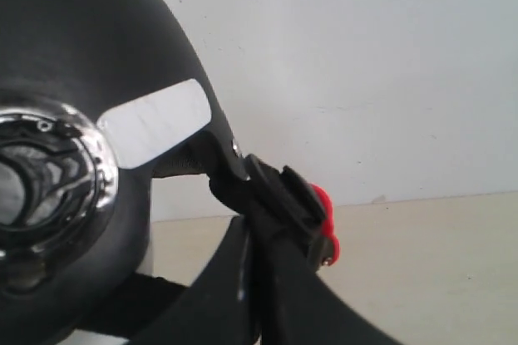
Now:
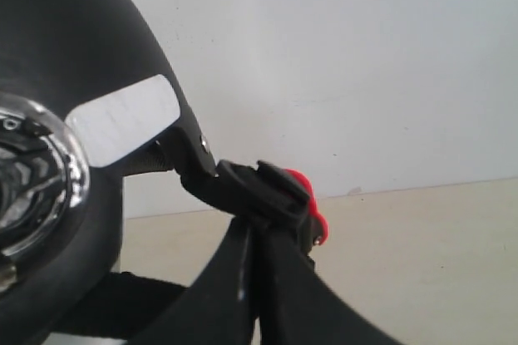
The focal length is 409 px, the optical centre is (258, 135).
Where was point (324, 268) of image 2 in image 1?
[348, 276]
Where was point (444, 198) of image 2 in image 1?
[472, 209]
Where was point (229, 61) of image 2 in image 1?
[255, 69]
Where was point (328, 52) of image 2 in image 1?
[354, 60]
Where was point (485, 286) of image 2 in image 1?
[514, 299]
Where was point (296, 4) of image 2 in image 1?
[322, 13]
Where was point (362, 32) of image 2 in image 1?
[388, 40]
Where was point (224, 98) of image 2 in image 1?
[249, 105]
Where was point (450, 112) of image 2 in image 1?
[479, 121]
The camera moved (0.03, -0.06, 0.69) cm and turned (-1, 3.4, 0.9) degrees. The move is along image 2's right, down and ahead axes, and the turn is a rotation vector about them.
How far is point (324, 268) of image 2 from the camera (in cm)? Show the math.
Match in image 1: (348, 276)
Lens distortion: small
Without the rotation = (348, 276) rotated by (1, -3.4, -0.9) degrees = (325, 265)
Disparity in y = 265 - 268 = -3 px, too small to triangulate
Estimated depth ≈ 46.1 cm
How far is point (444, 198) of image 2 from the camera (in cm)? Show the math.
Match in image 1: (472, 209)
Lens distortion: small
Without the rotation = (472, 209) rotated by (1, -3.4, -0.9) degrees = (442, 197)
Disparity in x = 442 - 444 = -2 px, too small to triangulate
Estimated depth ≈ 50.7 cm
